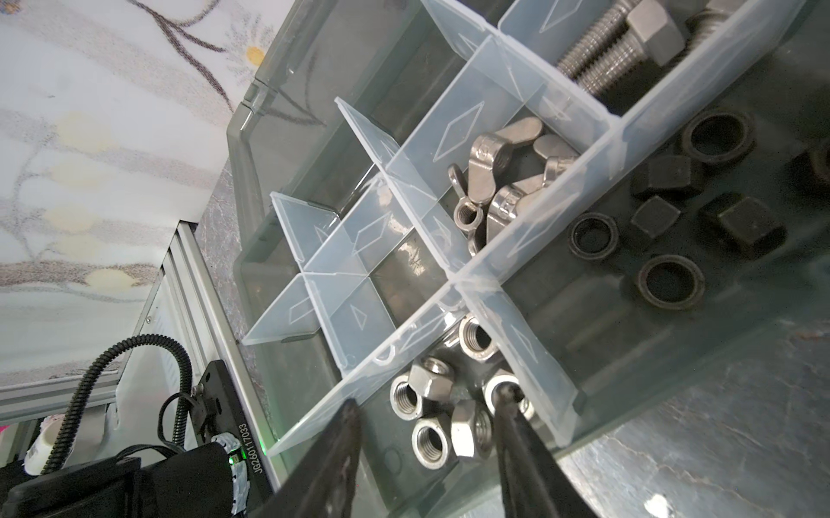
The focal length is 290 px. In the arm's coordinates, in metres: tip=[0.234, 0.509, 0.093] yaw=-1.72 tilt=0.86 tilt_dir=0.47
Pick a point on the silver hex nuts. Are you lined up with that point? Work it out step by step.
Silver hex nuts: pixel (429, 441)
Where the gripper would land, going straight down: (493, 378)
Offset right in the image ≈ -0.041 m
Offset up in the image ≈ -0.037 m
Image right, in the arm's axes = (cos(yaw), sin(yaw)) = (cos(-1.72), sin(-1.72)) = (-0.149, -0.989)
Image up, in the arm's axes = (-sin(yaw), cos(yaw)) = (0.989, -0.149)
Move = offset right × image right + offset up × image up = -0.041 × (-0.149, -0.989) + (-0.037) × (0.989, -0.149) = (-0.030, 0.046) m
Goal = tip + move = (0.234, 0.509) + (-0.030, 0.046) = (0.204, 0.555) m
Distance to move = √((-0.030)² + 0.046²) = 0.055 m
Lined up (within 0.02 m)? 0.055 ≥ 0.02, so no
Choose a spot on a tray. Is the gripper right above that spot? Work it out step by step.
Tray: pixel (244, 148)
Where the gripper would land, going straight down: (493, 378)
Offset right in the image ≈ -0.289 m
Offset up in the image ≈ 0.206 m
Image right, in the arm's axes = (cos(yaw), sin(yaw)) = (cos(-1.72), sin(-1.72)) = (-0.149, -0.989)
Image up, in the arm's axes = (-sin(yaw), cos(yaw)) = (0.989, -0.149)
Move = offset right × image right + offset up × image up = -0.289 × (-0.149, -0.989) + 0.206 × (0.989, -0.149) = (0.247, 0.255) m
Goal = tip + move = (0.234, 0.509) + (0.247, 0.255) = (0.481, 0.764) m
Distance to move = √(0.247² + 0.255²) = 0.355 m
Lined up (within 0.02 m)? 0.355 ≥ 0.02, so no
